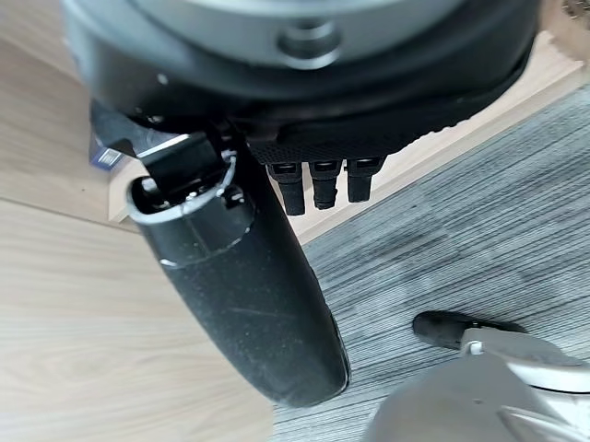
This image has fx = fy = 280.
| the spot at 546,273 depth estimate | 491 millimeters |
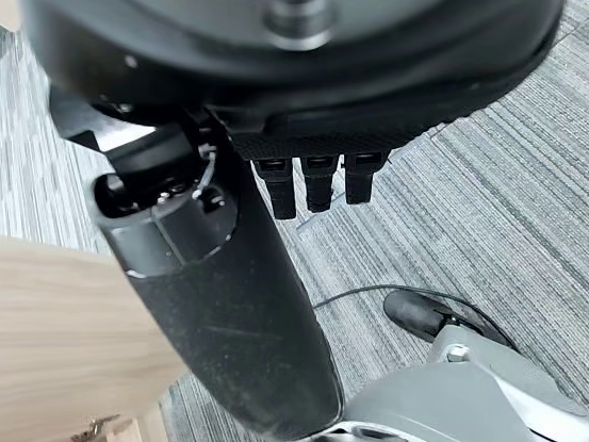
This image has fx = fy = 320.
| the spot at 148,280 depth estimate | 64 millimeters |
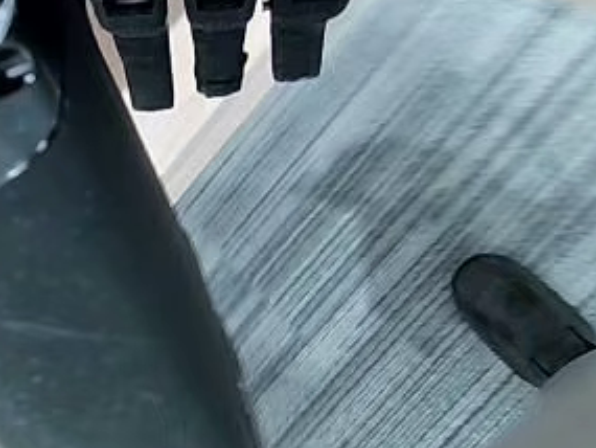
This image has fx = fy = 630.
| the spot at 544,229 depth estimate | 605 millimeters |
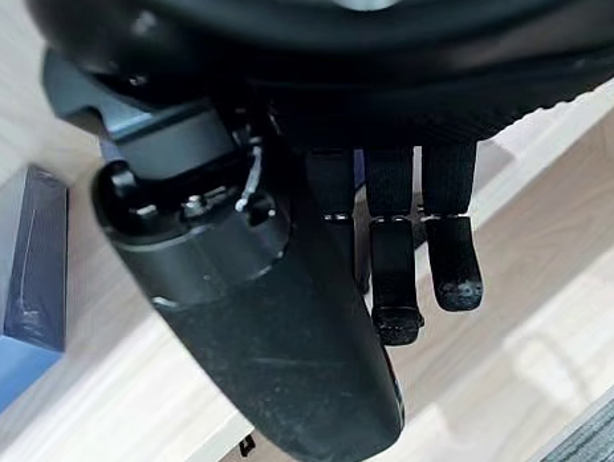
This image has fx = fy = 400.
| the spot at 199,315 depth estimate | 63 millimeters |
